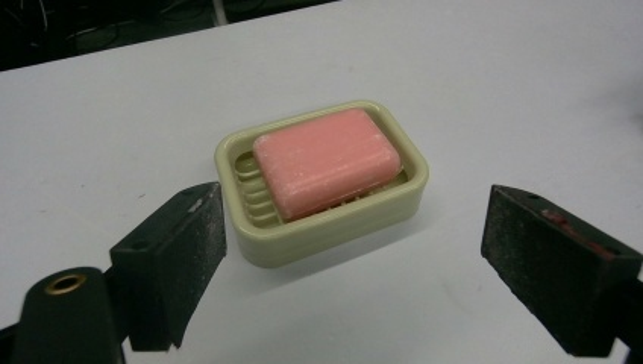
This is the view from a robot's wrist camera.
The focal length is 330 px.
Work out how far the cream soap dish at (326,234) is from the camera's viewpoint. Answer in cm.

18.9 centimetres

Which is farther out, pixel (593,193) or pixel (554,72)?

pixel (554,72)

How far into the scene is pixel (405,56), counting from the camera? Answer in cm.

32.2 centimetres

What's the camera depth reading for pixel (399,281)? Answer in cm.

19.3 centimetres

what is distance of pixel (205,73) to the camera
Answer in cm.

30.2 centimetres

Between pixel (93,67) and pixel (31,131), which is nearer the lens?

pixel (31,131)

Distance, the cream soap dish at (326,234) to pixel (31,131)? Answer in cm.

25.1 centimetres

